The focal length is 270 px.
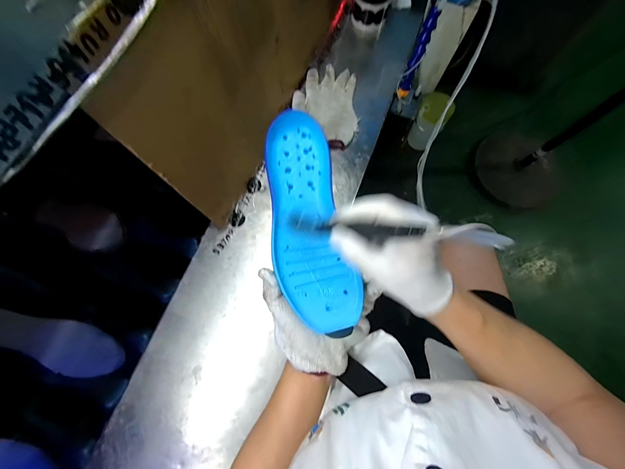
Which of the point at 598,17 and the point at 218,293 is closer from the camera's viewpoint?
the point at 218,293

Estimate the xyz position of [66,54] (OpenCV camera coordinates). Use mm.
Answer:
(-176, -129, 194)

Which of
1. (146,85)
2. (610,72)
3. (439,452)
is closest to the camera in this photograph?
(439,452)

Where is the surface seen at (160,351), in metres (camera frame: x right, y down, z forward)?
(-0.268, 0.206, 0.477)

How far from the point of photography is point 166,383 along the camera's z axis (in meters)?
0.466

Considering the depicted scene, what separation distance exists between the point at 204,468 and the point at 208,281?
0.956 feet

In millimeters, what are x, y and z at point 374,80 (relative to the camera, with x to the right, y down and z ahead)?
(145, -357, 633)

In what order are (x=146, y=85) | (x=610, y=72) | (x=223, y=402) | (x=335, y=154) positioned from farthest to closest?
(x=610, y=72) → (x=335, y=154) → (x=223, y=402) → (x=146, y=85)

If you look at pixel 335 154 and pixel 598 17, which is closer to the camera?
pixel 335 154

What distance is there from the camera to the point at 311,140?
34.3 centimetres

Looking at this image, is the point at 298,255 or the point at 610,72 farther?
the point at 610,72

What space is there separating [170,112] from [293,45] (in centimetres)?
32.6

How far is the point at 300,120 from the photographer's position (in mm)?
341

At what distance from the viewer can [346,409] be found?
0.267m

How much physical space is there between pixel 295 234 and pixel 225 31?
0.847 feet

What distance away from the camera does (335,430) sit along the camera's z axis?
0.800 ft

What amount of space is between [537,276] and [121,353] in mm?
1512

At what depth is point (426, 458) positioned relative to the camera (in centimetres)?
18.4

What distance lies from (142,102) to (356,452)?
0.377m

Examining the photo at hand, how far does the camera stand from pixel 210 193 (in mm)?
445

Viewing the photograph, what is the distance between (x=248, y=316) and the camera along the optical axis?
489mm

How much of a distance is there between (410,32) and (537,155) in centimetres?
93.5

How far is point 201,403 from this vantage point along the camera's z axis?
1.498ft
